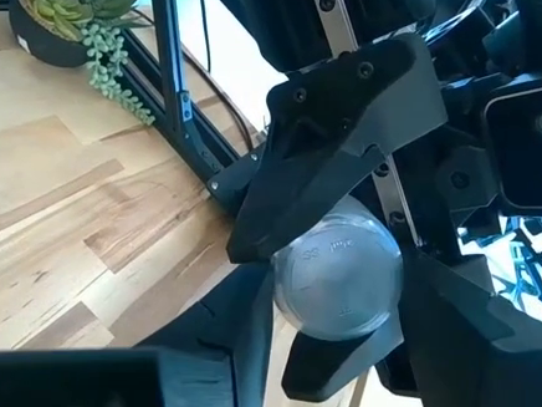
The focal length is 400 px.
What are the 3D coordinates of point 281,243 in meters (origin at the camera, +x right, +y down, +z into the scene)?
(0.003, 0.010, 0.099)

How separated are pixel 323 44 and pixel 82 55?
1.325 feet

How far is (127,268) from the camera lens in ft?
1.33

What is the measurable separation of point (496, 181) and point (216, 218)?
0.41 meters

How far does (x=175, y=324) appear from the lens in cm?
6.7

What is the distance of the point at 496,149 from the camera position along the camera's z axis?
0.416ft

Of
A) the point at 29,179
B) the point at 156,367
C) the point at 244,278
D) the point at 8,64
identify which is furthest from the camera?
the point at 8,64

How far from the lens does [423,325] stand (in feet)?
0.26

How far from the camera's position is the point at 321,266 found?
0.314 ft

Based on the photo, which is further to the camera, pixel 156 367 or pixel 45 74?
pixel 45 74

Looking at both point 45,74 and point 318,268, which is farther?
point 45,74

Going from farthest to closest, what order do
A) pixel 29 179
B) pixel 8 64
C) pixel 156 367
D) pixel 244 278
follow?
pixel 8 64, pixel 29 179, pixel 244 278, pixel 156 367

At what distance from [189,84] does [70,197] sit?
0.951ft

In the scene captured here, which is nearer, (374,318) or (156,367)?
(156,367)

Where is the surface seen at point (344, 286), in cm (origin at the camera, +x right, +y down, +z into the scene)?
(1.8, 2.0, 9.6)

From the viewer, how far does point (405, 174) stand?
0.439 ft

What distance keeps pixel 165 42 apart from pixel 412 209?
0.42 m

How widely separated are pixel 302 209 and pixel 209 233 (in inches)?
15.88

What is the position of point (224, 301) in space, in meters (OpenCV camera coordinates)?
(-0.008, 0.018, 0.075)

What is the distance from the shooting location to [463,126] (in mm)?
129

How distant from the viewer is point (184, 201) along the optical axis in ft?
1.63

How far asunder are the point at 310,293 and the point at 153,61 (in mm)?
518

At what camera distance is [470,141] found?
0.13m
